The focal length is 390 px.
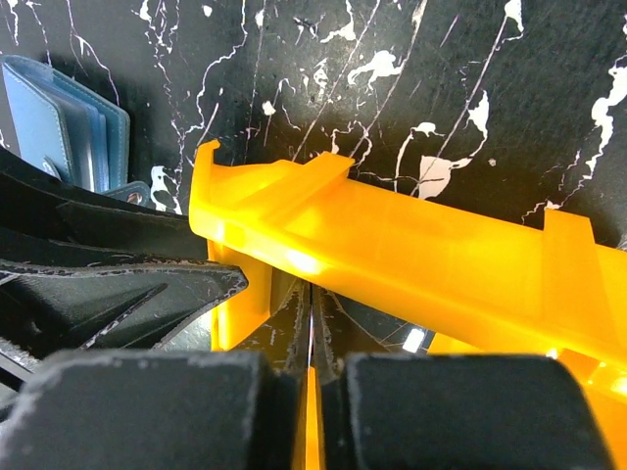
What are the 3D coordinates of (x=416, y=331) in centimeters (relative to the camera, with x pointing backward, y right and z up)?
(-19.9, 5.2, -4.8)

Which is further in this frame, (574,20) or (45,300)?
(45,300)

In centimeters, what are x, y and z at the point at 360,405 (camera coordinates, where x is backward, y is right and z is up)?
(-3.3, 0.4, -1.4)

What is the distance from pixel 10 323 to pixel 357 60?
159 mm

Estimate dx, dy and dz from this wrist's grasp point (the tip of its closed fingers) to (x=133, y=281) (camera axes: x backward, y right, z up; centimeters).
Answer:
(-0.2, -7.1, 0.3)

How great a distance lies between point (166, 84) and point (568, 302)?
196 mm

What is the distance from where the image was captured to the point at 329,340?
86 millimetres

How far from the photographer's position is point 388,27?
5.53 inches

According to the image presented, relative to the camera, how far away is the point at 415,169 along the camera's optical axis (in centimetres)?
16.0

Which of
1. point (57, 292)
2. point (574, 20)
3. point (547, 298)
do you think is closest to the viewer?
point (547, 298)

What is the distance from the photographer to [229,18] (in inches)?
6.47

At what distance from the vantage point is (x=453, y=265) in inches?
4.35

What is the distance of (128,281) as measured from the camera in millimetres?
150

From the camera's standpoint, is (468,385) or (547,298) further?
(547,298)

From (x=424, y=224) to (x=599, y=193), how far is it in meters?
0.064

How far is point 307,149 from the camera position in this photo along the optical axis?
0.177m

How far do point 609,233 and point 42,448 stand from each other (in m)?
0.172

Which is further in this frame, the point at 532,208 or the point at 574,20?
the point at 532,208

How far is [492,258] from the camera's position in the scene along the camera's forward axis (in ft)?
0.386

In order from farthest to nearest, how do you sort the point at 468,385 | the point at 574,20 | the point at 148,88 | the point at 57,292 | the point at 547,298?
the point at 148,88
the point at 57,292
the point at 574,20
the point at 547,298
the point at 468,385

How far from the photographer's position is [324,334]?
0.090 meters

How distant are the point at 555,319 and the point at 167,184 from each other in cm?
20.7

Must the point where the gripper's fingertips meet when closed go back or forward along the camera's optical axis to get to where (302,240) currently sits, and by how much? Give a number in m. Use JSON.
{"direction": "back", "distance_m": 0.042}

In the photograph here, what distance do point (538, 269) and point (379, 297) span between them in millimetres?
52

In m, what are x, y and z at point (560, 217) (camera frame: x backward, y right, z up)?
(-0.138, 0.088, 0.008)

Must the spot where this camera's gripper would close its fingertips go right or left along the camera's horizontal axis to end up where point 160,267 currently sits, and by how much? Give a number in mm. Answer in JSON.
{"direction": "left", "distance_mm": 61}

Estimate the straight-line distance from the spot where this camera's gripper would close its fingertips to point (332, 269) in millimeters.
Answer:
50
